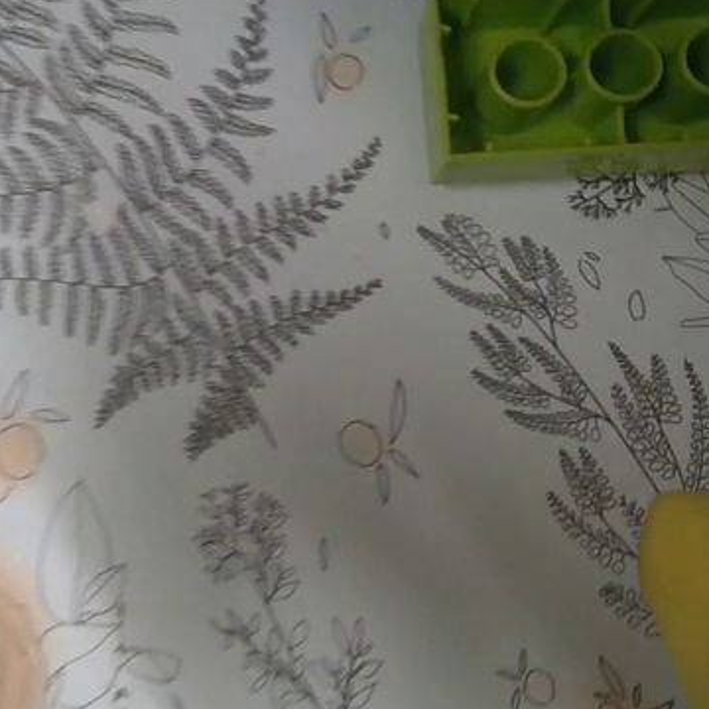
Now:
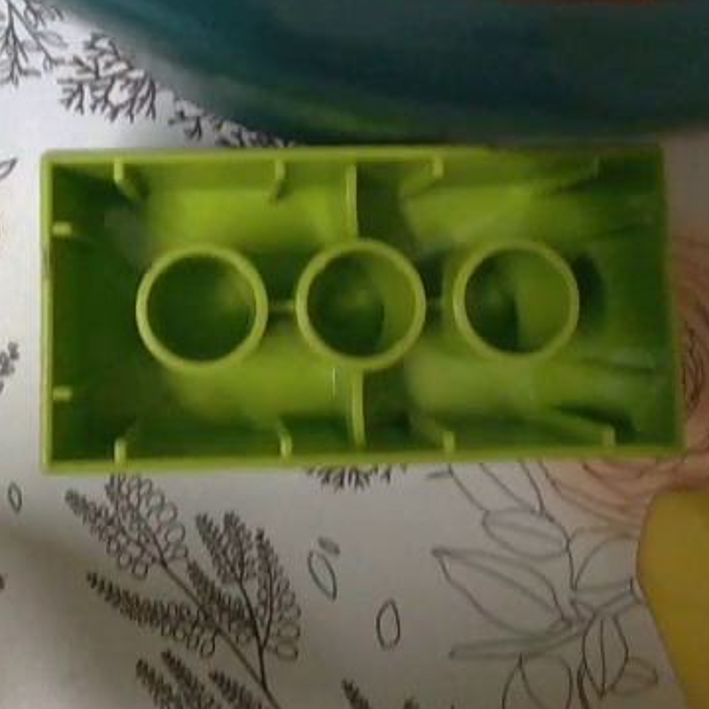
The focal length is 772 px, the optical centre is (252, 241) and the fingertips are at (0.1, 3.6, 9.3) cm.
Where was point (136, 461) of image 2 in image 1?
[499, 153]
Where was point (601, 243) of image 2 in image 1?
out of view
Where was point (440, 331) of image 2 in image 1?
[670, 82]
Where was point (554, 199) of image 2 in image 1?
out of view
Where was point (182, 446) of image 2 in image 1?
[525, 146]
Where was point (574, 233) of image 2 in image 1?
out of view
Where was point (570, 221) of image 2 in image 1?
out of view
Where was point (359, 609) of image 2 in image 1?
[616, 296]
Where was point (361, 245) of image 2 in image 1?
[620, 31]
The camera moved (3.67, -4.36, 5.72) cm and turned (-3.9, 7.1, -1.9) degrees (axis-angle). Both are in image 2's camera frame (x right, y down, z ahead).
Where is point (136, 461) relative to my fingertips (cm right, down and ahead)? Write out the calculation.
Match in image 1: (499, 153)
Lens distortion: small
With the camera's turn undone = (499, 153) rotated by (3.9, -7.1, 1.9) degrees = (402, 109)
Parallax in y = 109 - 461 = -352 px
Pixels from centre = 109 - 241 = -132 px
Depth = (focal length * move down - pixels from centre * move ahead) / parallax = (772 * (-4.36) - (-132) * 5.72) / (-352) = (-3365.92 - (-755.04)) / (-352) = -2610.88 / (-352) = 7.4 cm
Right of the camera = (x - centre x) * depth / focal length = (136 - 252) * 7.4 / 772 = -1.1 cm
Down from the camera = (y - centre y) * depth / focal length = (461 - 241) * 7.4 / 772 = 2.1 cm
From the fingertips = (right, down, depth) - fingertips = (-1.1, 2.1, 7.4) - (0.1, 3.6, 9.3) = (-1.2, -1.5, -1.9) cm
If I closed now, would that point be between the fingertips? no
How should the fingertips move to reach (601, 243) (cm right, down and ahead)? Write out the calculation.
Match in image 1: out of view, so can't triangulate
Depth by eye ~ 8.8 cm
Right of the camera = (x - centre x) * depth / focal length = (601 - 252) * 8.8 / 772 = 4.0 cm
Down from the camera = (y - centre y) * depth / focal length = (243 - 241) * 8.8 / 772 = 0.0 cm
From the fingertips = (right, down, depth) - fingertips = (4.0, 0.0, 8.8) - (0.1, 3.6, 9.3) = (3.9, -3.6, -0.5) cm
If I closed now, would that point be between the fingertips? no
